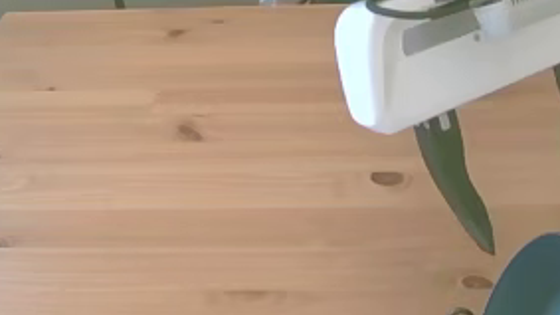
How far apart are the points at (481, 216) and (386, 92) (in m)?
0.104
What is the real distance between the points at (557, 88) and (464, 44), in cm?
9.1
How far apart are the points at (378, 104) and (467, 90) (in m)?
0.060
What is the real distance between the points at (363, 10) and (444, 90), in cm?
6.9
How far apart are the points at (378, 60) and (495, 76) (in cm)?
8.0
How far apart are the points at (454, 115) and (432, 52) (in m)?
0.043
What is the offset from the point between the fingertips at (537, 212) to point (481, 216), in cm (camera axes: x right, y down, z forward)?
-4.1, -0.3, -3.0
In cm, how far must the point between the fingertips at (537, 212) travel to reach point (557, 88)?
8.2
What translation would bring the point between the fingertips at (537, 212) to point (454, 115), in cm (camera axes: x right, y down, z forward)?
-5.9, -6.5, -4.1
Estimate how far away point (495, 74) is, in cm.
46.5
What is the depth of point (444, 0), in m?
0.447
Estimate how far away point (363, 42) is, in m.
0.425
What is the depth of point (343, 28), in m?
0.444
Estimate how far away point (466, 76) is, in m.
0.457
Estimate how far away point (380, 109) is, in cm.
43.4
